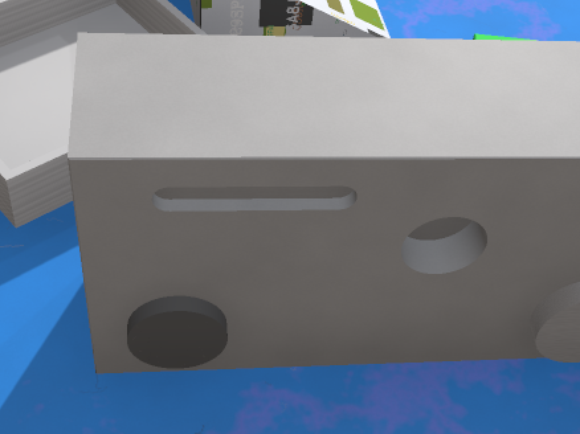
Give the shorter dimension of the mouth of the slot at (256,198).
1.1 cm

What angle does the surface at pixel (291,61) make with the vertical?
90°

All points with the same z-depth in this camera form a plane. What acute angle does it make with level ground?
43°

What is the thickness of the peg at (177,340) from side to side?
3.5 cm

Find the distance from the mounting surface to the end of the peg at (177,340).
0.6 cm

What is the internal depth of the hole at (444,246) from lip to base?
1.5 cm

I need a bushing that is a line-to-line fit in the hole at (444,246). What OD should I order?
2.9 cm

